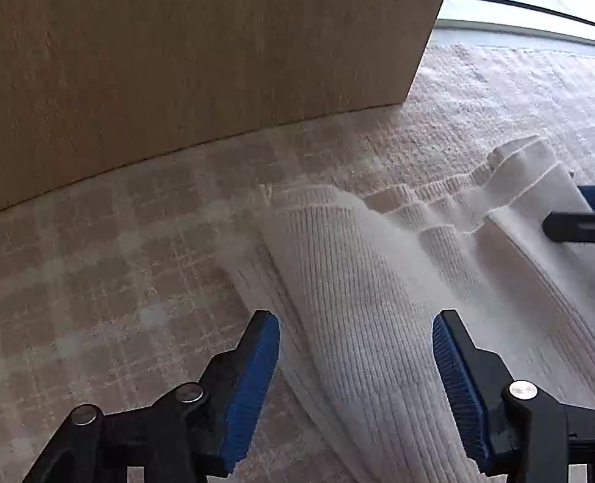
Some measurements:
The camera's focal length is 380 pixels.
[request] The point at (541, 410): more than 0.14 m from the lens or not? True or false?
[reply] False.
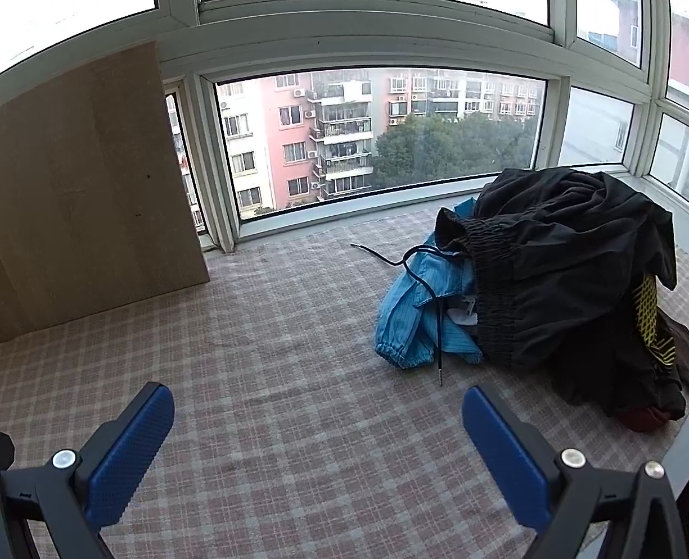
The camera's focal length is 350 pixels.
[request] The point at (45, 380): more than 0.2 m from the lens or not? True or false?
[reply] True.
